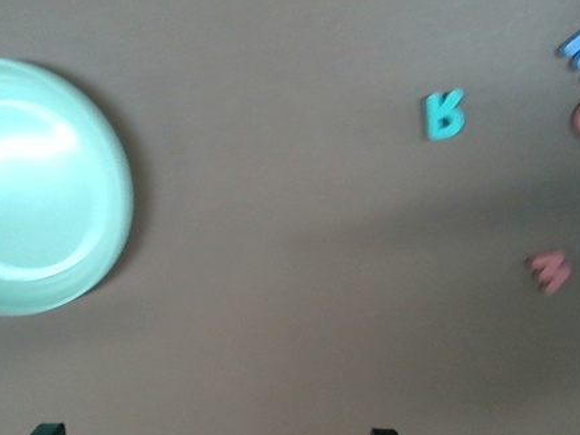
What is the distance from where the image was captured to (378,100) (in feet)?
1.370

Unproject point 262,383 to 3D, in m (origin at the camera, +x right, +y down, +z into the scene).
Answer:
(-0.025, 0.152, 0.458)

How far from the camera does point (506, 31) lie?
0.415 metres

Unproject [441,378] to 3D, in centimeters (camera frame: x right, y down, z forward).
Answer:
(13.8, 14.7, 46.9)

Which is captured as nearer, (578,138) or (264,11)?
(264,11)

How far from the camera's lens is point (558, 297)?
46.2cm

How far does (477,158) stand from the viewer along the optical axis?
1.419 ft

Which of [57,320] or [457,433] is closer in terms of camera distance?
[57,320]

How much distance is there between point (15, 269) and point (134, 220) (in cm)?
11.2

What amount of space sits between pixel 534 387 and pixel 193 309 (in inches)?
12.65

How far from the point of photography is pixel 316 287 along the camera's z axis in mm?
444

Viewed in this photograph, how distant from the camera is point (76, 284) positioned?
40.9cm

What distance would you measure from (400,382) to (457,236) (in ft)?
0.466

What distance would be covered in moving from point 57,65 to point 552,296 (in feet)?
1.491

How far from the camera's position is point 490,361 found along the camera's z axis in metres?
0.470

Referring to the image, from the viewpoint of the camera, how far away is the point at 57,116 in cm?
39.4

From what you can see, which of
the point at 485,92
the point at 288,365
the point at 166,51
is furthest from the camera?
the point at 288,365

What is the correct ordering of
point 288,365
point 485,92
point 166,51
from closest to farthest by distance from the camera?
point 166,51
point 485,92
point 288,365

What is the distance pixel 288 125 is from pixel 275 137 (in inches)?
0.55

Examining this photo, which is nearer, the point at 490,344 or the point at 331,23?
the point at 331,23

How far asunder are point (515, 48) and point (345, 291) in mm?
232

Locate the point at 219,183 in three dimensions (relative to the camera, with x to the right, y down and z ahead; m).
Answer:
(-0.058, -0.027, 0.420)

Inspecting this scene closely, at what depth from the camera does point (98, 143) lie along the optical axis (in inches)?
15.57
